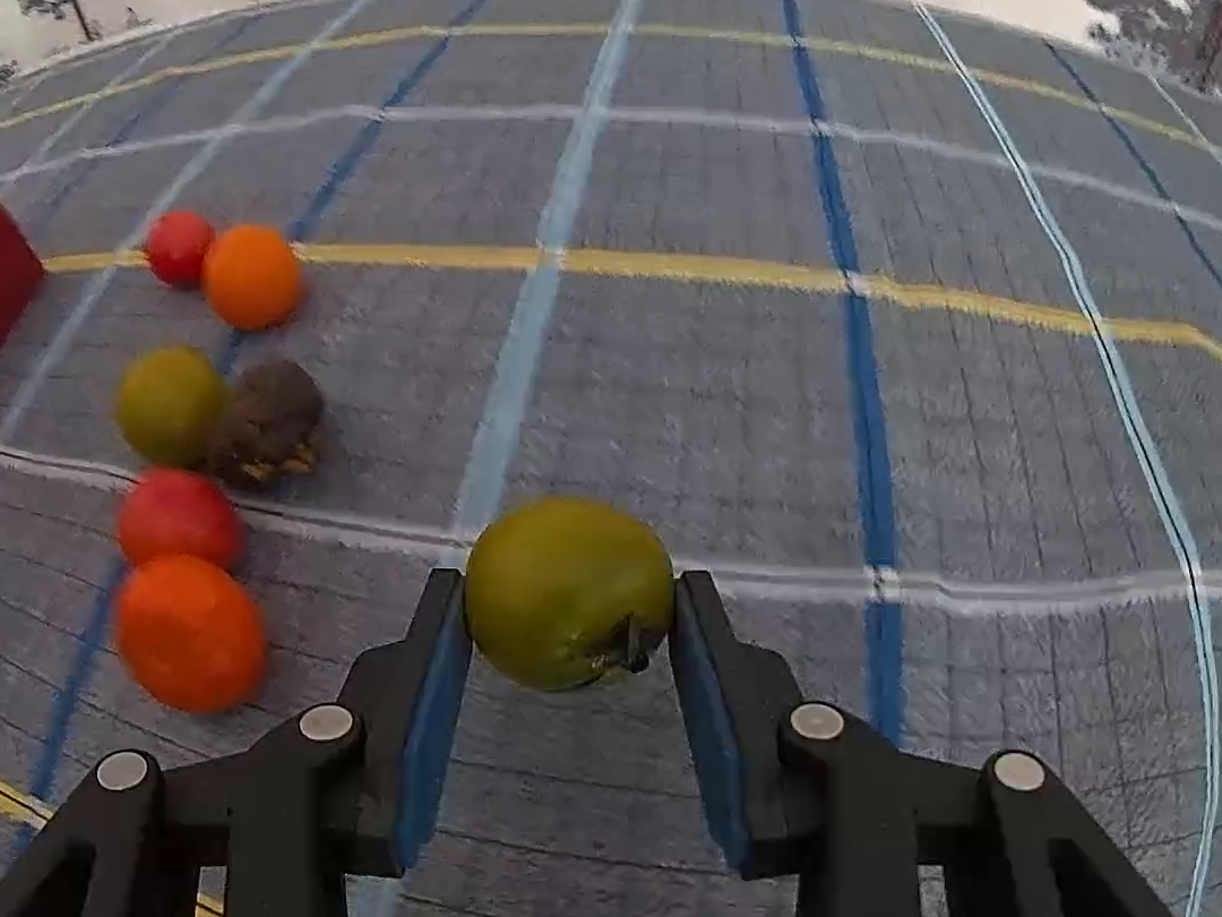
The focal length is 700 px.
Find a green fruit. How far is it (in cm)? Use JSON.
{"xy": [569, 590], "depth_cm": 10.5}
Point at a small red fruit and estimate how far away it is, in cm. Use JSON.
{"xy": [179, 247], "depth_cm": 23.5}
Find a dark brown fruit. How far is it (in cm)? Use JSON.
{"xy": [266, 422], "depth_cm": 17.1}
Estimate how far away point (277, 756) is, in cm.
6.8
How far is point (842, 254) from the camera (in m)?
0.230
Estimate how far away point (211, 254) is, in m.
0.216
